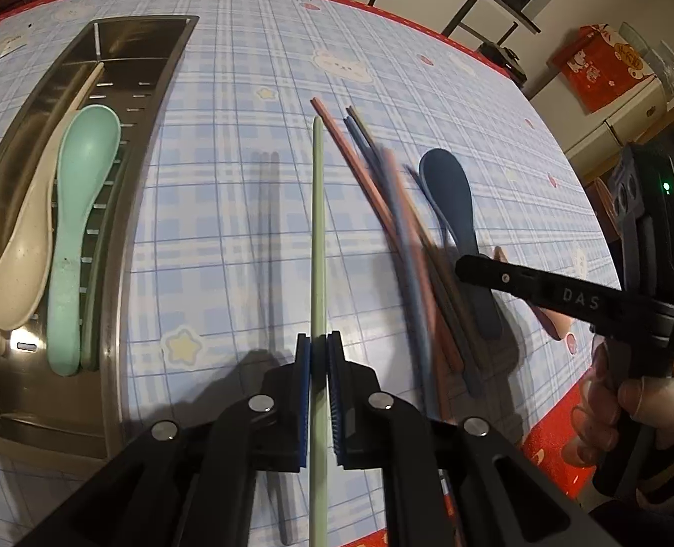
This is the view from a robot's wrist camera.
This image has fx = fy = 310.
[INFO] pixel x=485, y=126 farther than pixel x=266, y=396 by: 26.5 cm
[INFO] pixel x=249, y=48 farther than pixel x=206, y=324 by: 8.5 cm
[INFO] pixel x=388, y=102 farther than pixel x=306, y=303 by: 10.3 cm
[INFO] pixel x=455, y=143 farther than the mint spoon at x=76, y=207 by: 18.0 cm
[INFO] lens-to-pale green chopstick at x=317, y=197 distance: 14.8 cm
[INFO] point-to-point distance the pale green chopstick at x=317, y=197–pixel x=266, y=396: 10.0 cm
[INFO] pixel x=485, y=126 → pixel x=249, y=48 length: 30.5 cm
